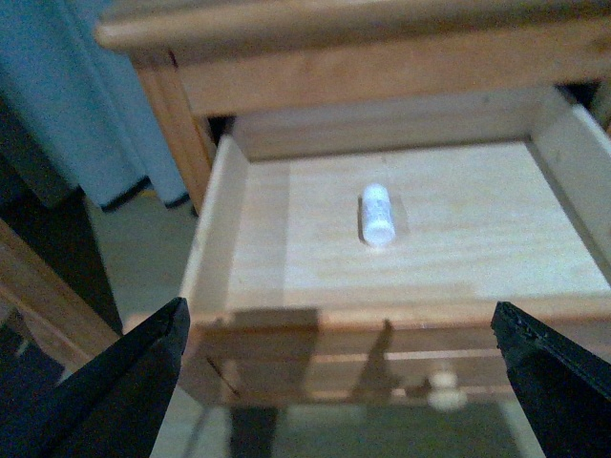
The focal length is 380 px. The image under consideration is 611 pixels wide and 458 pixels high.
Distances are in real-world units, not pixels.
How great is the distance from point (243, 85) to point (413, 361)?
0.254 metres

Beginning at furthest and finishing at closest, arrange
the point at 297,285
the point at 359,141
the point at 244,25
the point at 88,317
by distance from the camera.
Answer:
the point at 88,317
the point at 359,141
the point at 297,285
the point at 244,25

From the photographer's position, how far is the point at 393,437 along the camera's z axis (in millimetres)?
496

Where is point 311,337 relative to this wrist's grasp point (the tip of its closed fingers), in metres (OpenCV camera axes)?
(-0.005, 0.035, 0.107)

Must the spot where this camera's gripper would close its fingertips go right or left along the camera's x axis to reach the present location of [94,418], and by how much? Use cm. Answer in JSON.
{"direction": "left", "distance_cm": 4.4}

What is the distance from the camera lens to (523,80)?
1.040 feet

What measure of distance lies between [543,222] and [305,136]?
0.850ft

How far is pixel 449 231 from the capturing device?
36.5 cm

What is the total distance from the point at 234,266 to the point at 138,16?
0.221m

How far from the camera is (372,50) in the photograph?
300mm

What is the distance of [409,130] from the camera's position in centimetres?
42.7

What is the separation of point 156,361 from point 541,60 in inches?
14.05

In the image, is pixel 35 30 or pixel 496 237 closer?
pixel 496 237

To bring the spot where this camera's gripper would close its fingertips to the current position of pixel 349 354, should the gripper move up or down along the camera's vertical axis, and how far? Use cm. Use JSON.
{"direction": "down", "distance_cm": 5.0}

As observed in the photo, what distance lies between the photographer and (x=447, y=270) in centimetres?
33.9

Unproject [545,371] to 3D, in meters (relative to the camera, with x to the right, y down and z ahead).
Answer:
(0.053, 0.030, 0.083)

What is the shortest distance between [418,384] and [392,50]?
0.251 metres

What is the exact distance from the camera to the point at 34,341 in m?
0.506

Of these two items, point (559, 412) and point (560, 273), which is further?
point (560, 273)

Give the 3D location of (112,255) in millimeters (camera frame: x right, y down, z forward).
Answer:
(-407, 44, 800)

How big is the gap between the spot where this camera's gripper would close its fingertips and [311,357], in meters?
0.137

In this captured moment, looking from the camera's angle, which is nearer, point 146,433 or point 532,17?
point 146,433

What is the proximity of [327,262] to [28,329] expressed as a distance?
0.406 metres

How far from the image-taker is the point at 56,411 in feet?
0.200

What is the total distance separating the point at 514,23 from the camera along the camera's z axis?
28.4cm

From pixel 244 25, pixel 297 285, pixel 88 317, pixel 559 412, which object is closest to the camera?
pixel 559 412

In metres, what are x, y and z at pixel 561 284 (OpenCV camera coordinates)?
(0.214, 0.042, 0.315)
